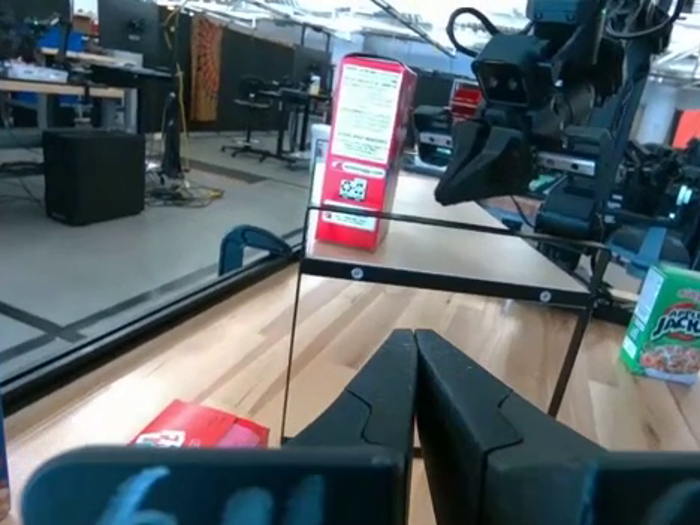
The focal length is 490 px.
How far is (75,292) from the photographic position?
249.2 centimetres

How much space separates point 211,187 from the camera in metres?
4.705

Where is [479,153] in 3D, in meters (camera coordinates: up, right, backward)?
(0.090, 0.107, -0.397)

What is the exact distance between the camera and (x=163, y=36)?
15.310 feet

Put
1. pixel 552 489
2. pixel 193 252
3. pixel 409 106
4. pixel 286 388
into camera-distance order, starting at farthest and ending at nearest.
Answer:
pixel 193 252, pixel 286 388, pixel 409 106, pixel 552 489

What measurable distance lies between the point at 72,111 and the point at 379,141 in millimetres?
4769

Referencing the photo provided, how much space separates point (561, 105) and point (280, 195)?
15.361 ft

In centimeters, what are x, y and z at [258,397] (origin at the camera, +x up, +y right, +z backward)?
(-11.2, -7.6, -40.5)

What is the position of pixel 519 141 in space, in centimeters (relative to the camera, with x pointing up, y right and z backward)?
(9.5, 13.4, -37.5)

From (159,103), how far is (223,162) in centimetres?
99.0

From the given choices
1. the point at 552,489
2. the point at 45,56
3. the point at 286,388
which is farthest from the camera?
the point at 45,56

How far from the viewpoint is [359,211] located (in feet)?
1.059

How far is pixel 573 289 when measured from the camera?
323mm

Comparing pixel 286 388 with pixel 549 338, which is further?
pixel 549 338

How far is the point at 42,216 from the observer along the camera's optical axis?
3.445 m

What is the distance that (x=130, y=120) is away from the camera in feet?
14.502

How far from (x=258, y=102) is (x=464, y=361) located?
583.0 cm

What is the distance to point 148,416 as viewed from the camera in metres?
0.363

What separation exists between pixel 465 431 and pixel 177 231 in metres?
3.734

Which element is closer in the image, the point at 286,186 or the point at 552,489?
the point at 552,489

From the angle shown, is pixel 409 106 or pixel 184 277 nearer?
pixel 409 106

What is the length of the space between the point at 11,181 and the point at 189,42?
81.90 inches

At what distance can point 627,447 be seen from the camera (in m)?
0.406
